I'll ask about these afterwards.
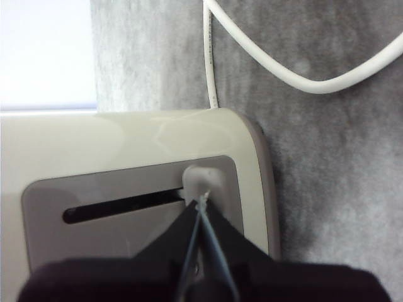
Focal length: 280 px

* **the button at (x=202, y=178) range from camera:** 16.7 cm
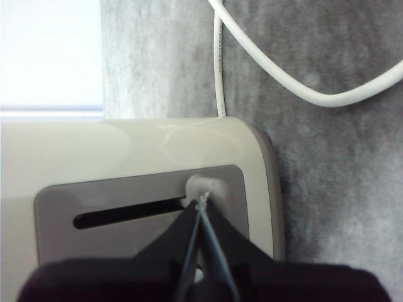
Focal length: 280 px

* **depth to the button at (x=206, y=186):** 16.6 cm
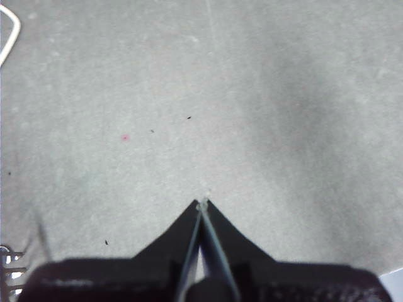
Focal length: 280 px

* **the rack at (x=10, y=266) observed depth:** 33.2 cm
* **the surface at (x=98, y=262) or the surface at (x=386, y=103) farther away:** The surface at (x=386, y=103)
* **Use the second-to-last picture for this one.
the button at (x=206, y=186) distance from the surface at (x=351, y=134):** 8.5 cm
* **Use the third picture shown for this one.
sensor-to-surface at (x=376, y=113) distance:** 36.1 cm
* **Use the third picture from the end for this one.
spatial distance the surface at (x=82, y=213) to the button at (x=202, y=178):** 6.6 cm
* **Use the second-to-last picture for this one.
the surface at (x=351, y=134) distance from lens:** 15.5 cm
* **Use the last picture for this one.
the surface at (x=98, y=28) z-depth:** 43.1 cm
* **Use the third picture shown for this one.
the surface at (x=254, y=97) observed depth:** 38.0 cm
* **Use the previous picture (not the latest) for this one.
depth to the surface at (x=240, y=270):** 6.5 cm
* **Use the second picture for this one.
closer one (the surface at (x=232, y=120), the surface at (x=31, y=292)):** The surface at (x=31, y=292)
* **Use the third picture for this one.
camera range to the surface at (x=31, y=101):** 40.3 cm
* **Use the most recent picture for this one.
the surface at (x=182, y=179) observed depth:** 35.6 cm
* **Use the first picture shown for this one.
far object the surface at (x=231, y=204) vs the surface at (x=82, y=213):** The surface at (x=231, y=204)
